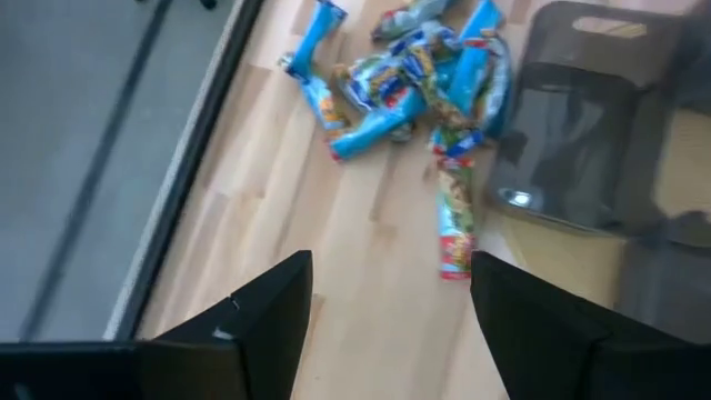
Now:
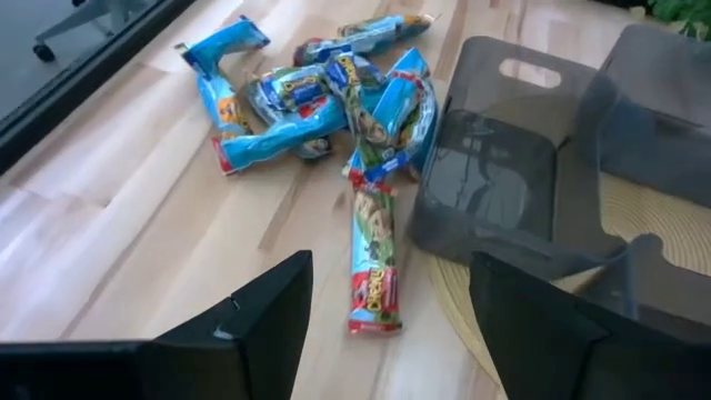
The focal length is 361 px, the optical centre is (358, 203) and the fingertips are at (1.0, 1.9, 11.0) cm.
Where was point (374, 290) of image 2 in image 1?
[459, 251]
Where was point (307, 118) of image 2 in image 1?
[392, 109]
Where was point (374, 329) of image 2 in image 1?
[459, 277]
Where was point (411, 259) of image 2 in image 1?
[487, 219]
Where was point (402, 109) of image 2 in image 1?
[476, 82]
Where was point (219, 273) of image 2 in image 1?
[346, 240]
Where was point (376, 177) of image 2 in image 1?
[455, 154]
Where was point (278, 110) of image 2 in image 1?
[367, 104]
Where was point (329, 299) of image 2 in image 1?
[424, 252]
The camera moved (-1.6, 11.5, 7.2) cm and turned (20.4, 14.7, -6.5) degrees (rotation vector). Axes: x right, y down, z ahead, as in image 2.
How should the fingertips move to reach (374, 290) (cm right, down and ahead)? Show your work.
Same point in image 1: (459, 251)
Lens distortion: small
With the camera's turn undone = (459, 251) rotated by (-20.4, -14.7, 6.5) degrees = (355, 398)
Shift in y = 398 − 290 = 108 px
Pixels from centre = 398 − 203 = 195 px
Depth = (focal length × move down − pixels from centre × move ahead) / shift = (361 × 11.5 − 195 × 7.2) / 108 = (4151.5 − 1404) / 108 = 2747.5 / 108 = 25.4 cm
Right of the camera = (x − centre x) × depth / focal length = (374 − 358) × 25.4 / 361 = 1.1 cm
Down from the camera = (y − centre y) × depth / focal length = (290 − 203) × 25.4 / 361 = 6.1 cm
From the fingertips = (right, down, depth) − fingertips = (1.1, 6.1, 25.4) − (1.0, 1.9, 11.0) = (0.1, 4.2, 14.4) cm
Between the fingers? no
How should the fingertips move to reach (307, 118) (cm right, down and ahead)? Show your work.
Same point in image 1: (392, 109)
Lens distortion: small
With the camera's turn undone = (392, 109) rotated by (-20.4, -14.7, 6.5) degrees = (301, 239)
Shift in y = 239 − 118 = 121 px
Pixels from centre = 239 − 203 = 36 px
Depth = (focal length × move down − pixels from centre × move ahead) / shift = (361 × 11.5 − 36 × 7.2) / 121 = (4151.5 − 259.2) / 121 = 3892.3 / 121 = 32.2 cm
Right of the camera = (x − centre x) × depth / focal length = (307 − 358) × 32.2 / 361 = -4.5 cm
Down from the camera = (y − centre y) × depth / focal length = (118 − 203) × 32.2 / 361 = -7.6 cm
From the fingertips = (right, down, depth) − fingertips = (-4.5, -7.6, 32.2) − (1.0, 1.9, 11.0) = (-5.5, -9.5, 21.2) cm
Between the fingers? no
